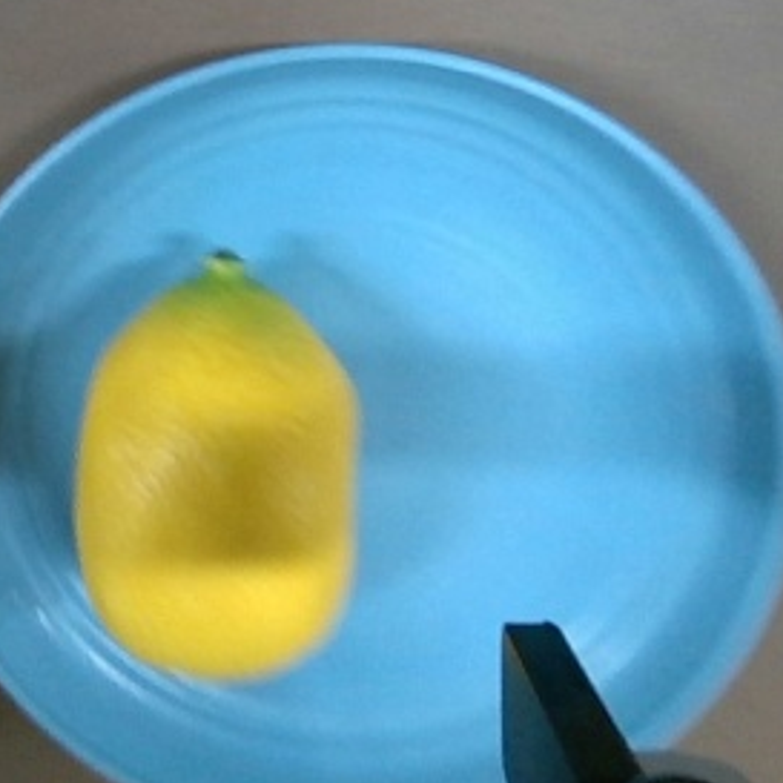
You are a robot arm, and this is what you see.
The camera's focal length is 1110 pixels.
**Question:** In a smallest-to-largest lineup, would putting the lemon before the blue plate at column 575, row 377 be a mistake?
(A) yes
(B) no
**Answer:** B

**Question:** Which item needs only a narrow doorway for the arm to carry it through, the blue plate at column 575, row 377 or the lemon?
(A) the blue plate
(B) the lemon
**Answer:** B

